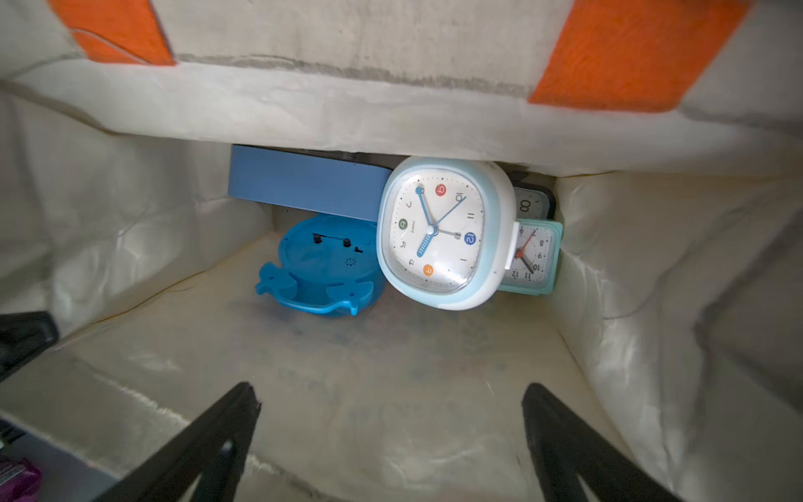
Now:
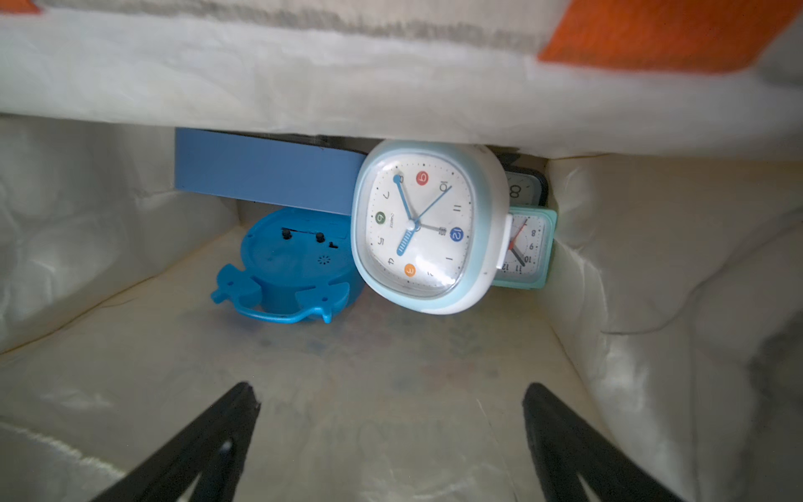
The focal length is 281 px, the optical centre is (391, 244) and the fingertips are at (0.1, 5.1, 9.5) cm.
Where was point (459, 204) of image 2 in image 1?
[473, 212]
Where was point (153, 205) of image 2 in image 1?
[208, 209]
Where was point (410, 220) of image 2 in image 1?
[430, 226]
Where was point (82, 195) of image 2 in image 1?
[162, 198]
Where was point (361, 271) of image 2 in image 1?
[385, 270]
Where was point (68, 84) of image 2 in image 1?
[180, 112]
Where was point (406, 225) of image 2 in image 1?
[425, 230]
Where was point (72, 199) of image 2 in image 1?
[156, 201]
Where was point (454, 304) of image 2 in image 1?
[467, 299]
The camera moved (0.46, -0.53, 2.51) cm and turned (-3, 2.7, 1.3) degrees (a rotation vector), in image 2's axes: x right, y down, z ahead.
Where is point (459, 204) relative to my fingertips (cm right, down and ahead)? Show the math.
Match in image 1: (473, 212)
Lens distortion: small
Corrected for the turn = (473, 212) rotated by (3, -2.7, -1.3) degrees = (458, 196)
Shift in y = 196 - 204 = -8 px, too small to triangulate
Depth ≈ 16.2 cm
Right of the camera = (x - centre x) · depth / focal length = (459 - 391) · 16.2 / 281 = 3.9 cm
Down from the camera = (y - centre y) · depth / focal length = (204 - 244) · 16.2 / 281 = -2.3 cm
Offset = (right, down, depth) - fingertips = (3.9, -2.3, 16.2) - (0.1, 5.1, 9.5) = (3.8, -7.4, 6.7) cm
Between the fingers? no
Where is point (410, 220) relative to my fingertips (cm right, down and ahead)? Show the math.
Match in image 1: (430, 226)
Lens distortion: small
Corrected for the turn = (430, 226) rotated by (3, -2.7, -1.3) degrees = (416, 211)
Shift in y = 211 - 220 = -9 px, too small to triangulate
Depth ≈ 17.2 cm
Right of the camera = (x - centre x) · depth / focal length = (410 - 391) · 17.2 / 281 = 1.2 cm
Down from the camera = (y - centre y) · depth / focal length = (220 - 244) · 17.2 / 281 = -1.5 cm
Offset = (right, down, depth) - fingertips = (1.2, -1.5, 17.2) - (0.1, 5.1, 9.5) = (1.1, -6.6, 7.7) cm
Between the fingers? no
